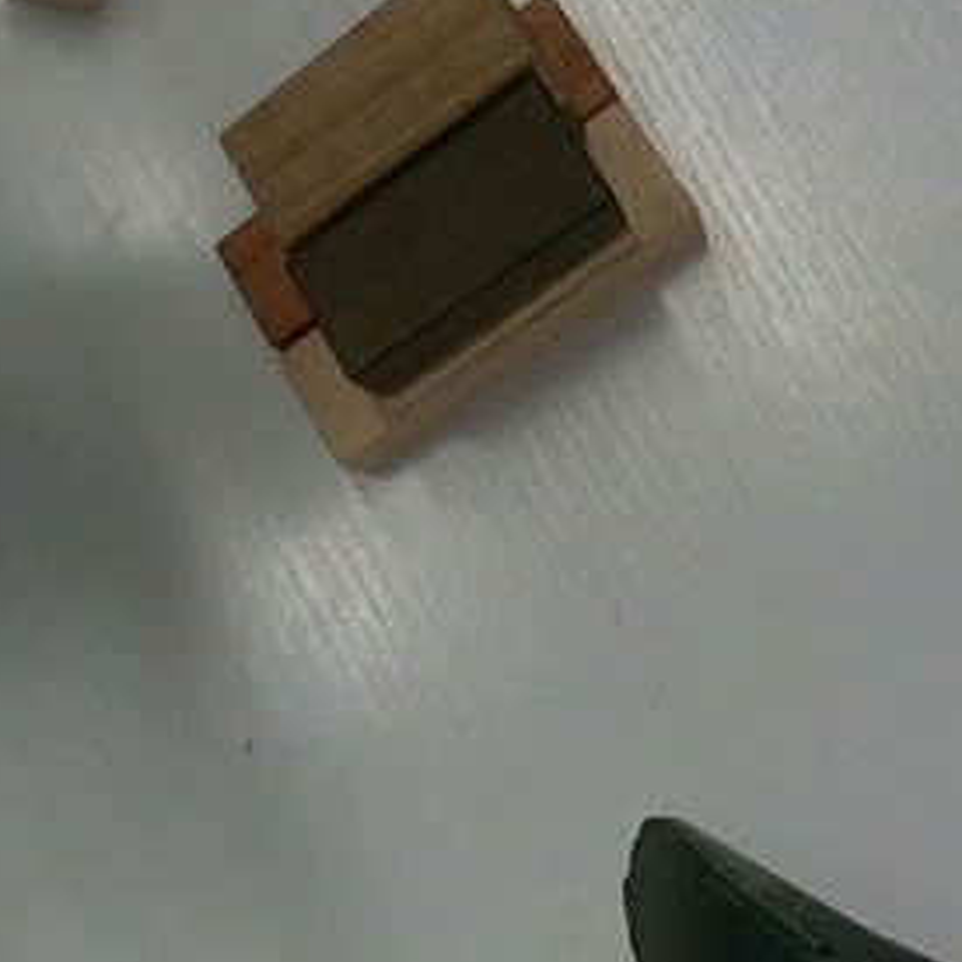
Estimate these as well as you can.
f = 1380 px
1. Is a gripper opening of 0.57 in too small to fit around the dark brown wood block @ x=505, y=208?
A) No
B) Yes
B
2. Which direction in the image, down or up, should the light tan wood block @ x=442, y=43 be moved toward the dark brown wood block @ x=505, y=208?
A) down
B) up
A
